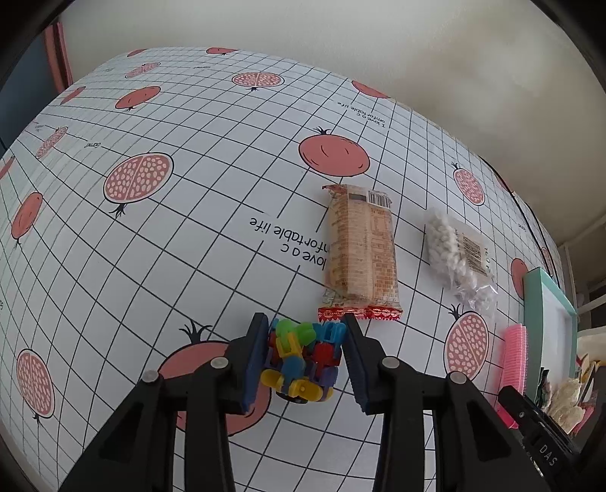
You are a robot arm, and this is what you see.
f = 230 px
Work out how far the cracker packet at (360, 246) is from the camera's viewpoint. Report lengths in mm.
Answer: 141
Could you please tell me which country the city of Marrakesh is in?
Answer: Marrakesh is in Morocco.
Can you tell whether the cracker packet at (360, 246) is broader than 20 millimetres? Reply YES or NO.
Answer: YES
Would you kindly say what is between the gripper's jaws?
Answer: A cluster of colourful plastic pieces
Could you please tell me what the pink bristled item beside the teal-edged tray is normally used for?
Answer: A bristled item like that is normally used for brushing or scrubbing.
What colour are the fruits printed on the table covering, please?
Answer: Red or pinkish red
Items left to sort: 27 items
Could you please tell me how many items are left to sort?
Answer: 27 items
